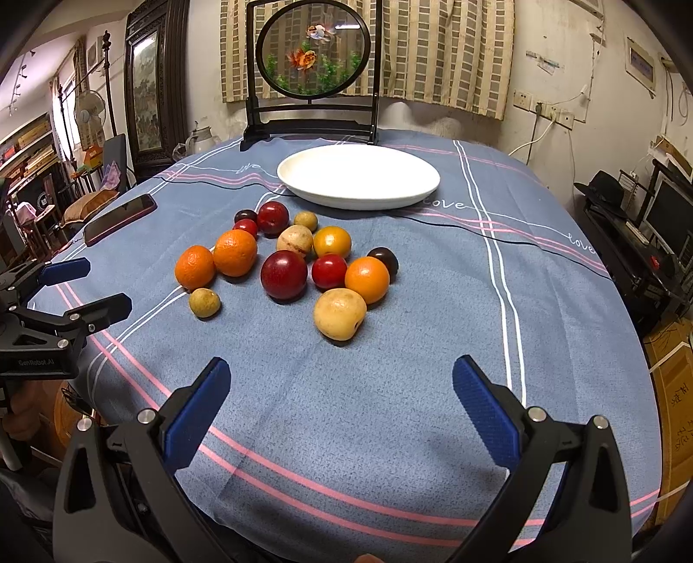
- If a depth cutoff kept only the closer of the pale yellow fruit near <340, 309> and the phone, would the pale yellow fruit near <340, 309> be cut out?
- no
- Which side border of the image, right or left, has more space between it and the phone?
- right
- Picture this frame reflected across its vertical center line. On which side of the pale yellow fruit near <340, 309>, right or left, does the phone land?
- right
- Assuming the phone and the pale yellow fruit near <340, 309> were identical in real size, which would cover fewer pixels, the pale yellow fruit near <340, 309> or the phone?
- the phone
